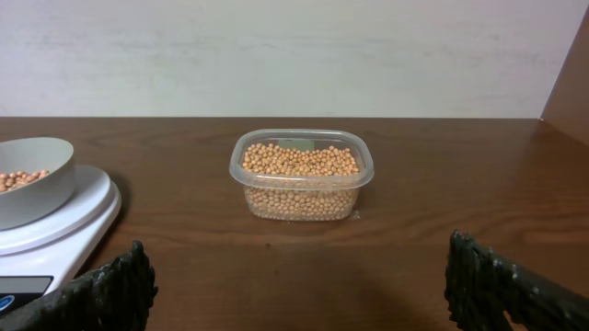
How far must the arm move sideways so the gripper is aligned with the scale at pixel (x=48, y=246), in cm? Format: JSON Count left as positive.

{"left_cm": 23.6}

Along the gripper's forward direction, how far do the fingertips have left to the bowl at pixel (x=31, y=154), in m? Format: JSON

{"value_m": 0.242}

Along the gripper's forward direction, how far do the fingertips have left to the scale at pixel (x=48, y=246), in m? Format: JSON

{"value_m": 0.153}

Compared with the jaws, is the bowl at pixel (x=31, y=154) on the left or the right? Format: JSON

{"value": "left"}

